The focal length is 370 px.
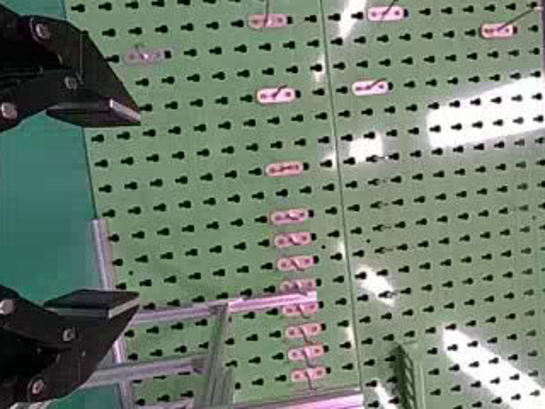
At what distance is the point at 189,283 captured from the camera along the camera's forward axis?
0.770 meters

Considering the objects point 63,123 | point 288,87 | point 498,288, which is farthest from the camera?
point 498,288

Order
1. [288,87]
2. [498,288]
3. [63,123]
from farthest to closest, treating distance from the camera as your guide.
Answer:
1. [498,288]
2. [288,87]
3. [63,123]

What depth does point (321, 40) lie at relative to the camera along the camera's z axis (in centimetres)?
75.5

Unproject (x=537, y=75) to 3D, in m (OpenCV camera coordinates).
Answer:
(0.602, -0.293, 0.794)

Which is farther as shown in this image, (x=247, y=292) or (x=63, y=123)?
(x=247, y=292)

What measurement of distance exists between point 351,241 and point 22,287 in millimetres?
576

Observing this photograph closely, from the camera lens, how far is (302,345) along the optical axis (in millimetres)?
791

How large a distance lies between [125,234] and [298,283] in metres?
0.369

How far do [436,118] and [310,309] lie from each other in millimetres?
497

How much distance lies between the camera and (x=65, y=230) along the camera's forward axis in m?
0.633

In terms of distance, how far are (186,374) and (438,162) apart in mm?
707

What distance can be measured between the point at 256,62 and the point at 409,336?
682mm

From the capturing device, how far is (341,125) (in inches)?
30.25

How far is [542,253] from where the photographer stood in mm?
813

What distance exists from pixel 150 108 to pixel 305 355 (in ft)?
2.005

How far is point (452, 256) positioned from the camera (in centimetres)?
80.0

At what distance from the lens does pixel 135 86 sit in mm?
742

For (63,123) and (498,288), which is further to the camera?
(498,288)

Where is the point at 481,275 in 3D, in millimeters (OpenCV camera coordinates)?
(477, 162, 807)

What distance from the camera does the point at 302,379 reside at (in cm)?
79.4

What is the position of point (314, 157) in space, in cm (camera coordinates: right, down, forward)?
(8.9, -9.8, 76.9)

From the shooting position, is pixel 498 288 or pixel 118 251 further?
pixel 498 288
